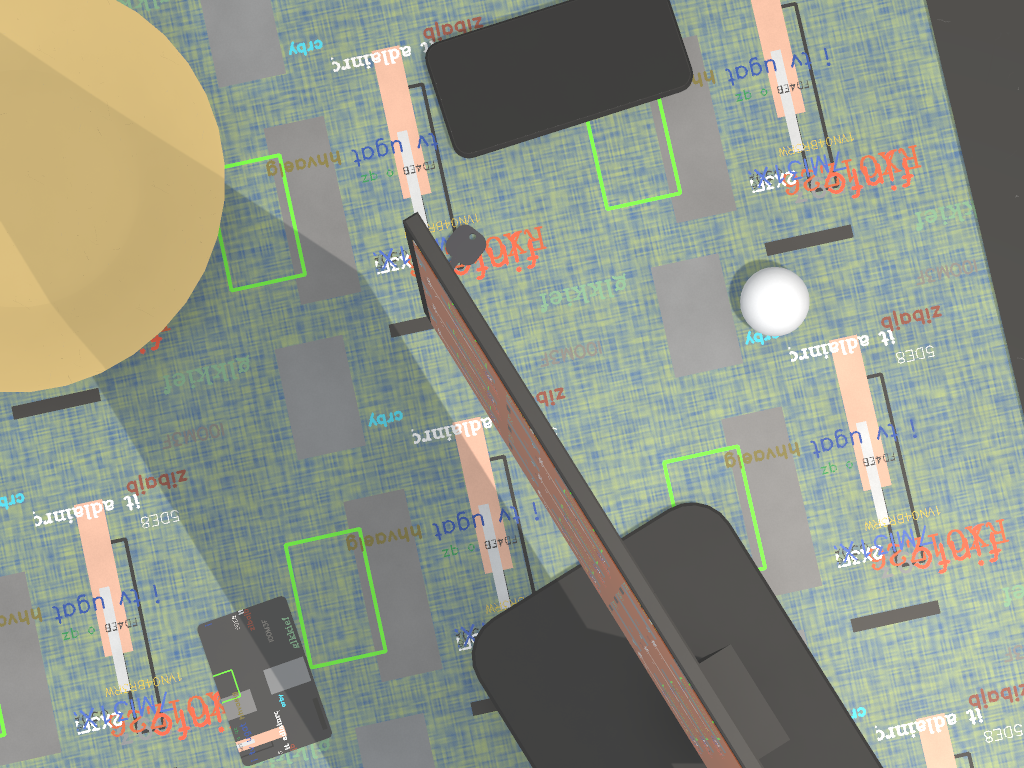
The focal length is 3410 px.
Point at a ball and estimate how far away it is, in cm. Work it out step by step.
Pixel: (774, 301)
Edges: (740, 301), (809, 301)
Size in the image = 809 − 740 = 69 px
Physical size ≈ 3.9 cm
Depth = focal length × physical size ÷ size in the image = 3410 × 3.9 ÷ 69 = 192.7 cm
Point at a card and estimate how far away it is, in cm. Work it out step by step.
Pixel: (264, 681)
Edges: (240, 610), (288, 751)
Size in the image = √((288 − 240)² + (751 − 610)²) = 149 px
Physical size ≈ 8.6 cm
Depth = focal length × physical size ÷ size in the image = 3410 × 8.6 ÷ 149 = 196.8 cm
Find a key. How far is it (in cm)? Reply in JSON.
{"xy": [465, 246], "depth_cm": 198.2}
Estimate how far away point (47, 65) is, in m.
1.992
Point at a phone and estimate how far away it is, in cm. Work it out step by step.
Pixel: (555, 70)
Edges: (439, 105), (678, 29)
Size in the image = √((678 − 439)² + (105 − 29)²) = 251 px
Physical size ≈ 14.6 cm
Depth = focal length × physical size ÷ size in the image = 3410 × 14.6 ÷ 251 = 198.4 cm
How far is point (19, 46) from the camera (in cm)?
199.0
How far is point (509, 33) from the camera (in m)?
1.990
